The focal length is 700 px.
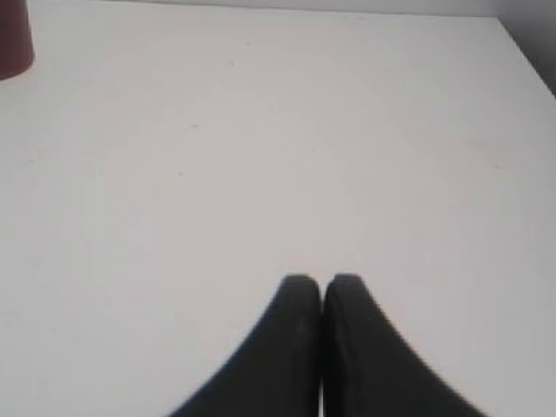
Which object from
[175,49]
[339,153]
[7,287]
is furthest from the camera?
[175,49]

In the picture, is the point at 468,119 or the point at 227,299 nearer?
the point at 227,299

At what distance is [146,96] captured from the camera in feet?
1.828

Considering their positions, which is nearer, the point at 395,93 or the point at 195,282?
the point at 195,282

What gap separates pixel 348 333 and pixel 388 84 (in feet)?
1.714

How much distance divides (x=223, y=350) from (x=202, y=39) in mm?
378

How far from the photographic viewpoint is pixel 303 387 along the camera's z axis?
8.2 centimetres

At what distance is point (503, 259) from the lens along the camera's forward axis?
1.374 ft

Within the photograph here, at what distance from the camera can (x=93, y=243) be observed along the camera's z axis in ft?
1.352

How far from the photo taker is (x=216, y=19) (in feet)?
2.268

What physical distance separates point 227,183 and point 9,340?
16.9cm

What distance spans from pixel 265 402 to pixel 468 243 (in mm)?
370

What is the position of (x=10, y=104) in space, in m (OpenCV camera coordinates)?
(-0.198, -0.078, 0.533)

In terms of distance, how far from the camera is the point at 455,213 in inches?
17.87

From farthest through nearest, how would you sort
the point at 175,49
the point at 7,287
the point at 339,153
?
the point at 175,49
the point at 339,153
the point at 7,287

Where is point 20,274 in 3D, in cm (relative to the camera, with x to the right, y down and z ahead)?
(-13.7, 3.5, 38.9)

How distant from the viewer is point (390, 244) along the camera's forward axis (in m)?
0.424

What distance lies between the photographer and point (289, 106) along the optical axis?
0.557 m

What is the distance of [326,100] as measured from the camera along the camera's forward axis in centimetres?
56.7

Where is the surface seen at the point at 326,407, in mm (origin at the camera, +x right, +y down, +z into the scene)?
(7, 30, 108)

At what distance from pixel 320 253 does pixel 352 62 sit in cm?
27.0

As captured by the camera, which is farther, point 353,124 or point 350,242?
point 353,124

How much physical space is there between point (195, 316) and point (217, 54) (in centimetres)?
32.0
